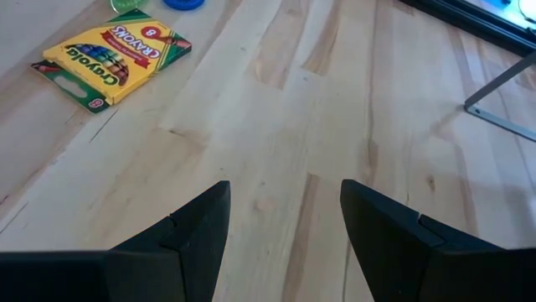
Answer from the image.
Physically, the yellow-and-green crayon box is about 10.9 cm in length.
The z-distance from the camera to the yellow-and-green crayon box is 22.7 cm.
